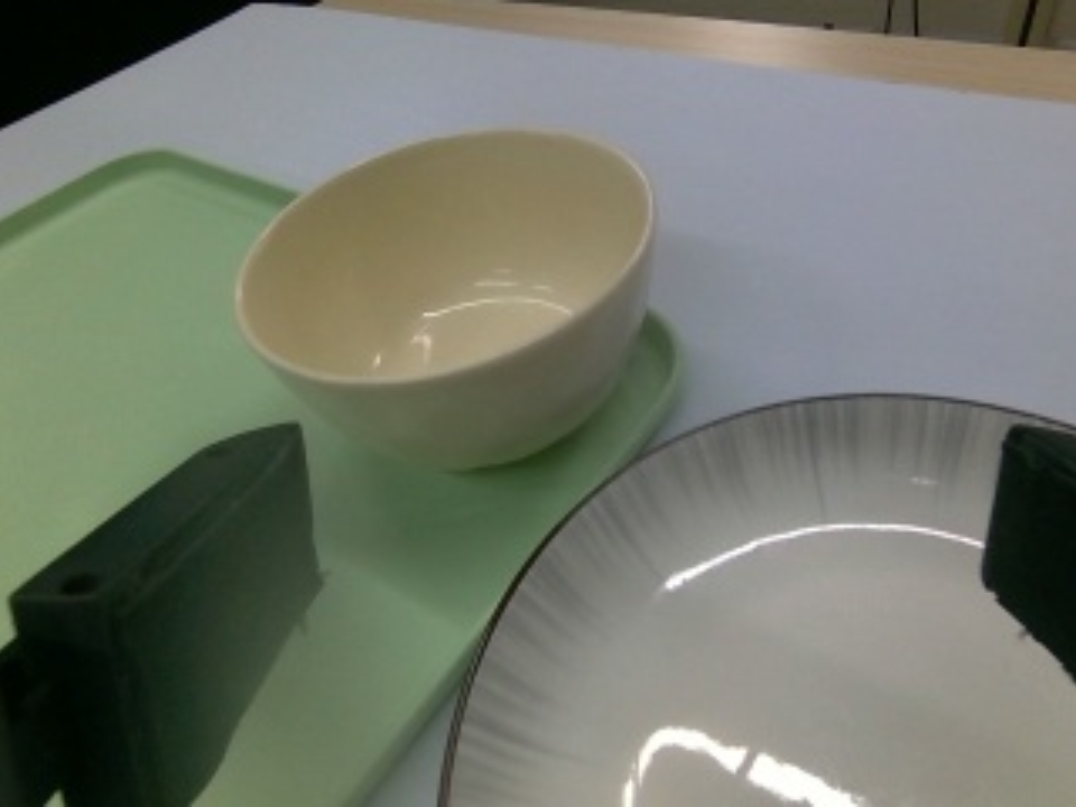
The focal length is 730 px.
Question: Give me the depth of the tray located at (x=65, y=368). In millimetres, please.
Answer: 298 millimetres

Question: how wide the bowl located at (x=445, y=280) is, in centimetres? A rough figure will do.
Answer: 11 centimetres

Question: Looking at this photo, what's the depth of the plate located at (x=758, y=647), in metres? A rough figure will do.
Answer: 0.17 metres

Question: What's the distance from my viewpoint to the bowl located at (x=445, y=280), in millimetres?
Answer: 272 millimetres

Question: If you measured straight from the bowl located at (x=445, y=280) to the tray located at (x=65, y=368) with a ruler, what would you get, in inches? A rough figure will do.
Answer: 7 inches

